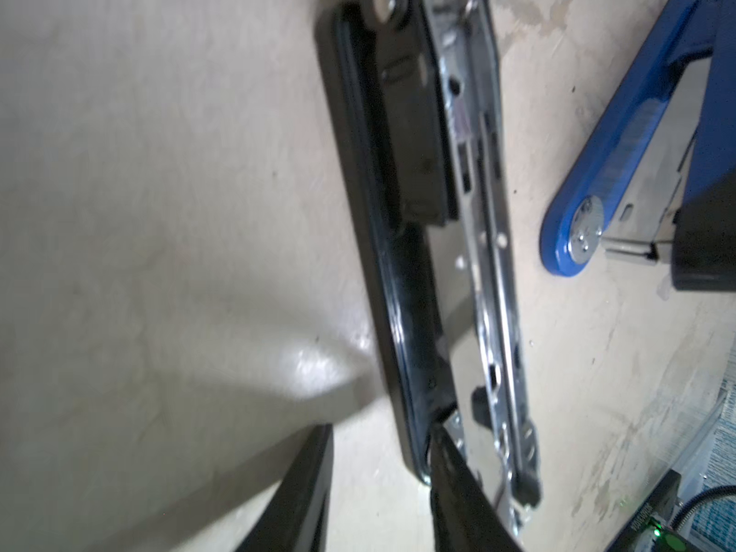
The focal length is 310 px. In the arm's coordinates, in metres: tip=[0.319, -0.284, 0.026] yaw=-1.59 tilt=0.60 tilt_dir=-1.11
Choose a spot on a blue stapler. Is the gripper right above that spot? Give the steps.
Blue stapler: at (625, 143)
Going straight down, the gripper lands at: (358, 422)
Error right in the picture ≈ 0.128 m
Error up in the picture ≈ 0.092 m
Picture right, in the arm's axes = (cos(yaw), sin(yaw)) = (cos(-1.59), sin(-1.59)) = (-0.019, -1.000)
Picture up, in the arm's axes = (-sin(yaw), cos(yaw)) = (1.000, -0.019)
Move = error right × picture right + error up × picture up = 0.128 × (-0.019, -1.000) + 0.092 × (1.000, -0.019) = (0.090, -0.130) m
Goal = tip + move = (0.319, -0.284) + (0.090, -0.130) = (0.409, -0.414) m
Length of the move = √(0.090² + (-0.130)²) = 0.158 m
Lined up (within 0.02 m)? 0.158 ≥ 0.02, so no
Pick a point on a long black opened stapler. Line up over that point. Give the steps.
Long black opened stapler: at (414, 286)
Going straight down, the gripper lands at: (358, 422)
Error right in the picture ≈ 0.013 m
Error up in the picture ≈ 0.045 m
Picture right, in the arm's axes = (cos(yaw), sin(yaw)) = (cos(-1.59), sin(-1.59)) = (-0.019, -1.000)
Picture up, in the arm's axes = (-sin(yaw), cos(yaw)) = (1.000, -0.019)
Move = error right × picture right + error up × picture up = 0.013 × (-0.019, -1.000) + 0.045 × (1.000, -0.019) = (0.045, -0.014) m
Goal = tip + move = (0.319, -0.284) + (0.045, -0.014) = (0.364, -0.298) m
Length of the move = √(0.045² + (-0.014)²) = 0.047 m
Already lined up (within 0.02 m)? 0.047 ≥ 0.02, so no
